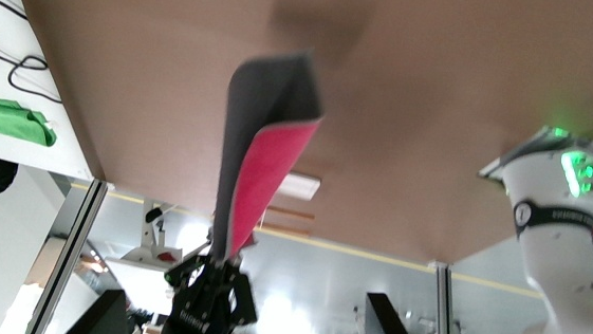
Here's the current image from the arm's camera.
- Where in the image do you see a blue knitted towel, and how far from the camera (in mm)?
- I'd need a view that shows the blue knitted towel, and this one doesn't.
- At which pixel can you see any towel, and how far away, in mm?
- 263,145, 464 mm
